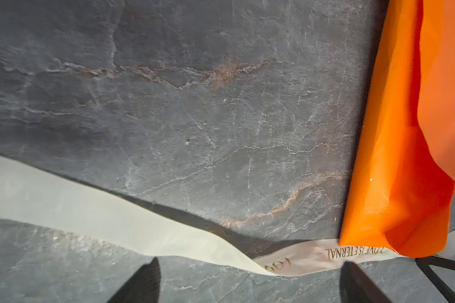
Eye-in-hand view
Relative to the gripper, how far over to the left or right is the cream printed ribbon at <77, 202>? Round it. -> Left 0.09 m.
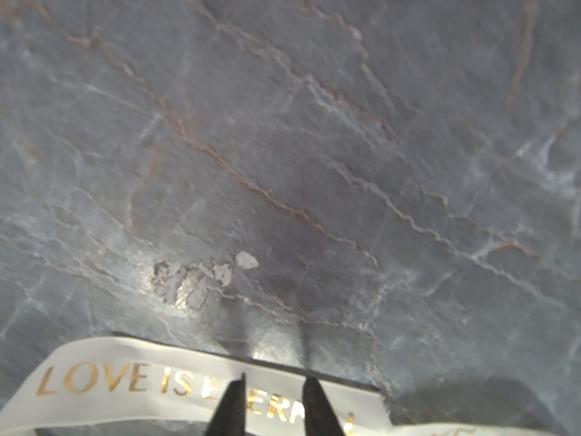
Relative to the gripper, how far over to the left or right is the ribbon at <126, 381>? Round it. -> Left 0.05 m.
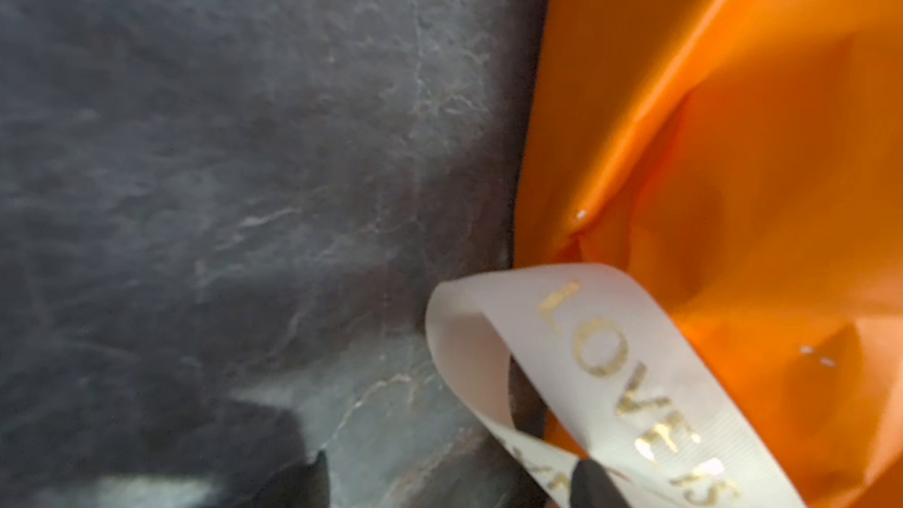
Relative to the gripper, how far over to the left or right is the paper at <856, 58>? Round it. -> Right 0.06 m.
